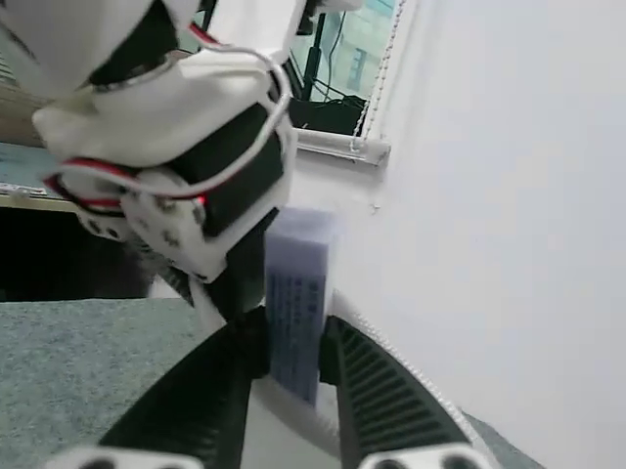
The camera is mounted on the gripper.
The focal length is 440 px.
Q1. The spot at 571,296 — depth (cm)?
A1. Along the camera's viewing axis, the spot at 571,296 is 44.2 centimetres out.

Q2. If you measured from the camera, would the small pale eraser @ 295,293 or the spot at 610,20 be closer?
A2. Of the small pale eraser @ 295,293 and the spot at 610,20, the shallower in depth is the small pale eraser @ 295,293.

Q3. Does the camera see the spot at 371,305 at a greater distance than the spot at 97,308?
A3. Yes

